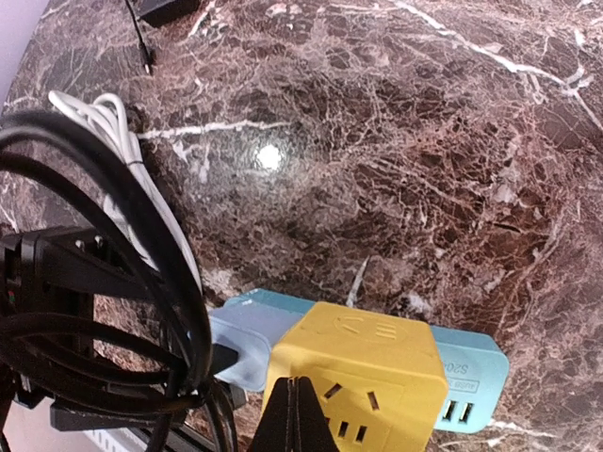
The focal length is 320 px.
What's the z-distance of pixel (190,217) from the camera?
8.7 in

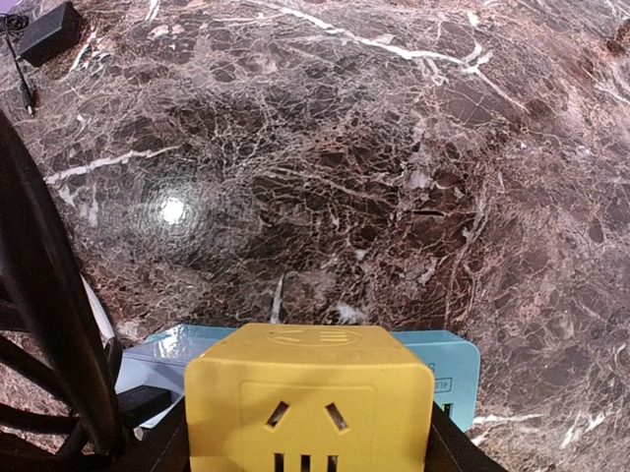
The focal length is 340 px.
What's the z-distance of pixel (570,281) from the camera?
6.5 in

